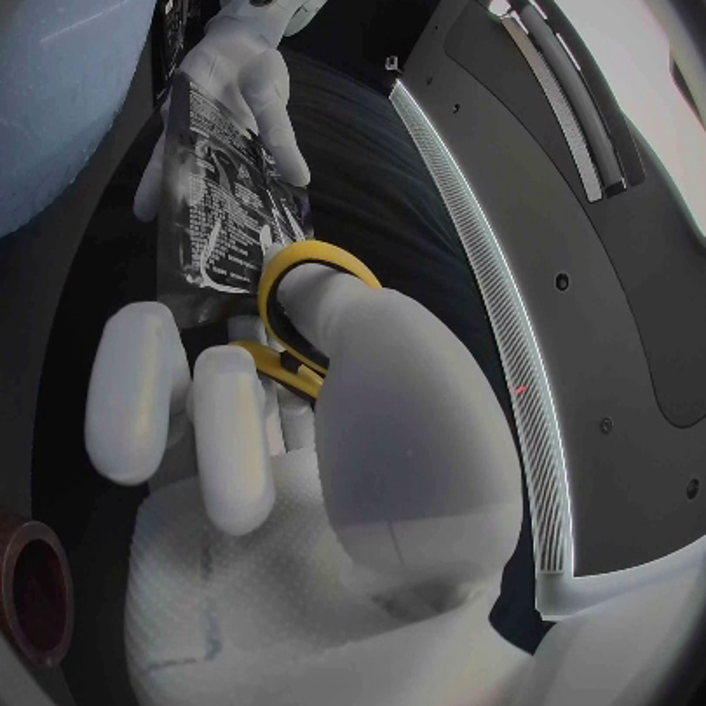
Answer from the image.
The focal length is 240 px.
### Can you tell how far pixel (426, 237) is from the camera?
Roughly 128.0 cm.

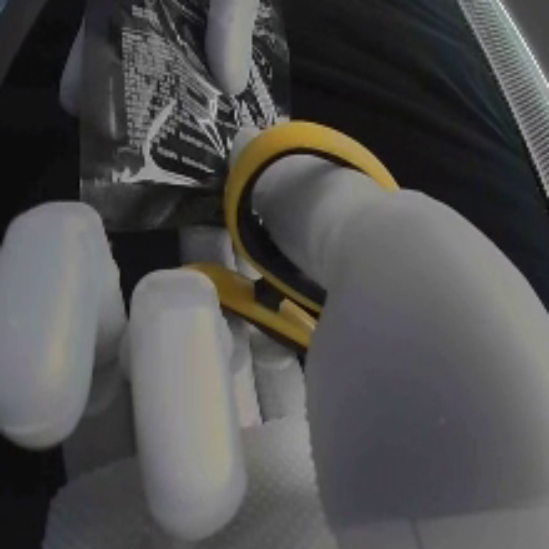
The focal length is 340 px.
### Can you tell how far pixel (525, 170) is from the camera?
Roughly 116.5 cm.

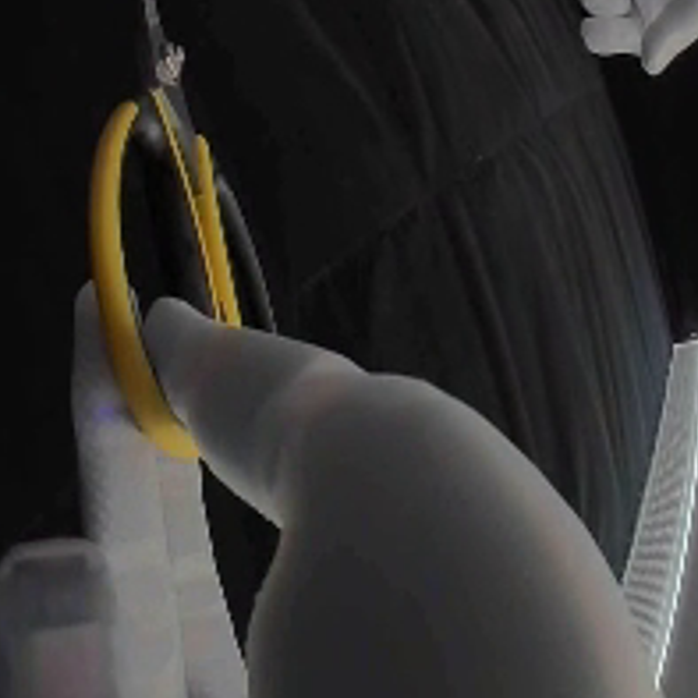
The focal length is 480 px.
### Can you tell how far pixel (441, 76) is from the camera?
Roughly 112.6 cm.

